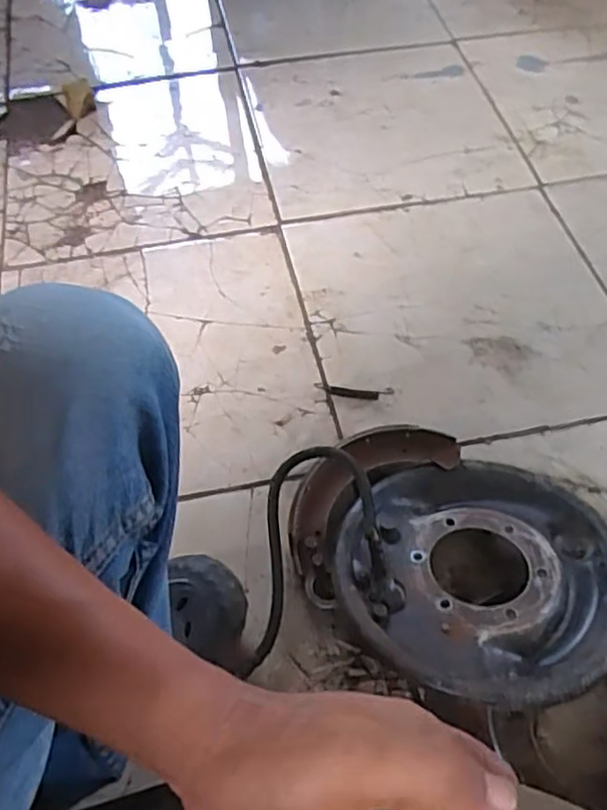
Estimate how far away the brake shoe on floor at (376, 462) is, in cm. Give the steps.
Opposite edges: (451, 435), (305, 589)
Physical size: about 23.6 cm
Size in pixels = sqrt((451 - 305)^2 + (589 - 435)^2) = 212 px
Focal length: about 680 px
Distance from the camera = focal length * physical size / size in pixels = 680 * 23.6 / 212 = 75.7 cm
